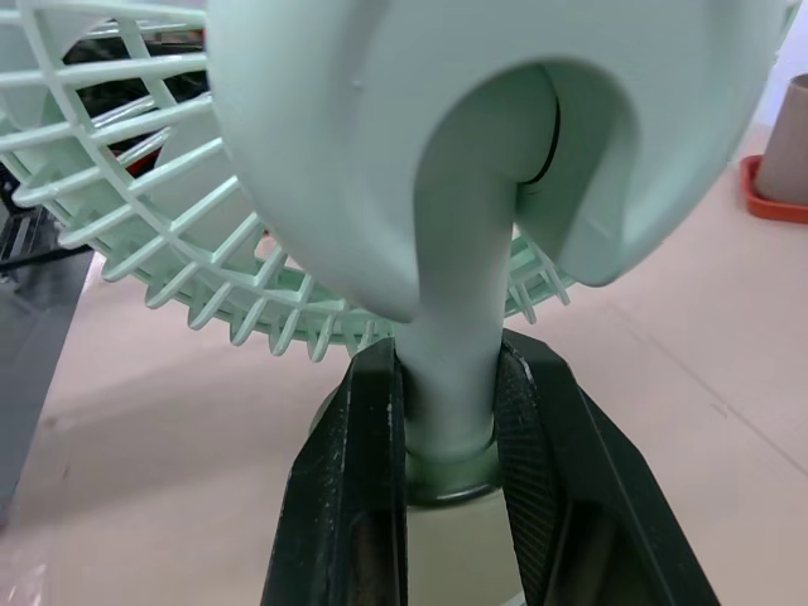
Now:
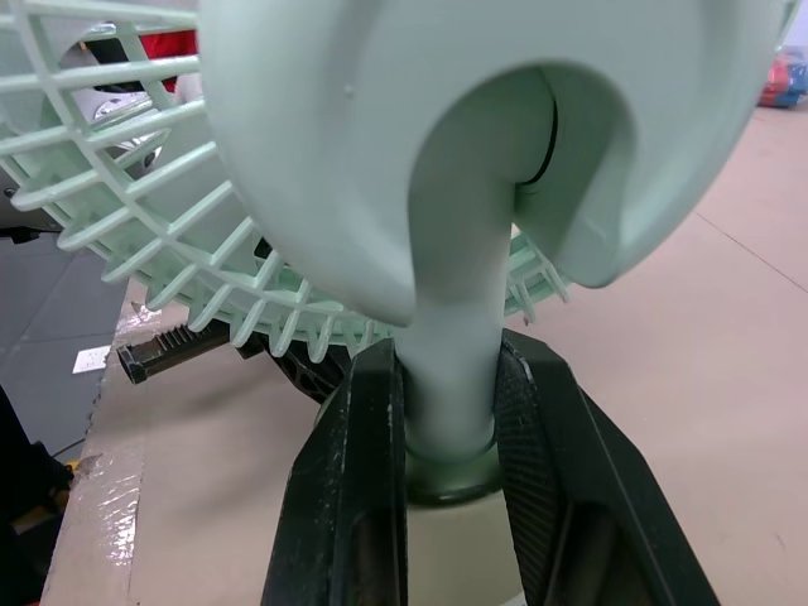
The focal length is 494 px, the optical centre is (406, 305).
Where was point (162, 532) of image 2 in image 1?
out of view
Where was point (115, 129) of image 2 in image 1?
moved
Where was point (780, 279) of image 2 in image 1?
[657, 349]
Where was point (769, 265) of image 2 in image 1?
[649, 335]
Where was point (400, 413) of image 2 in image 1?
on the gripper
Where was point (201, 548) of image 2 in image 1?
out of view
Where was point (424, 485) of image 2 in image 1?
on the gripper
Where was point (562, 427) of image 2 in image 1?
on the gripper
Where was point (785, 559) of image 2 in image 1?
out of view
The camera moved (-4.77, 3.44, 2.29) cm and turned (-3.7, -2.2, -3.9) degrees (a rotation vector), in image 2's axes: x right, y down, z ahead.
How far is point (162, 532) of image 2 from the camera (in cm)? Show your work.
Same point in image 1: out of view, so can't triangulate
Depth by eye ≈ 18.6 cm
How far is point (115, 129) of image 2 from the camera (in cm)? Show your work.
Same point in image 1: it moved, so can't triangulate
Depth by eye ≈ 7.2 cm
